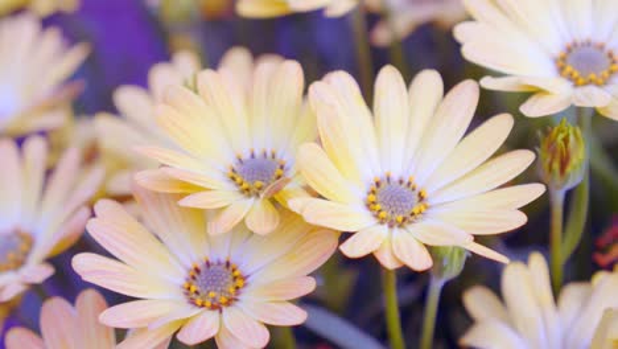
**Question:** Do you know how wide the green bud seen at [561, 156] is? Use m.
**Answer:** I'd put it at 0.011 meters.

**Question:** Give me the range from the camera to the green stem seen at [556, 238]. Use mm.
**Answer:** Around 340 millimeters.

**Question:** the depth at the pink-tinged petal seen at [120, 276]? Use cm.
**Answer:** Depth: 31.2 centimeters.

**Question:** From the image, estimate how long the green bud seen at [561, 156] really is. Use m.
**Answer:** close to 0.017 meters

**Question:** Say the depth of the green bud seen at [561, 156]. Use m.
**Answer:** 0.327 meters or so.

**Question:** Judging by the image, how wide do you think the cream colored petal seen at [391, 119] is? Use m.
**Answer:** It's about 0.008 meters across.

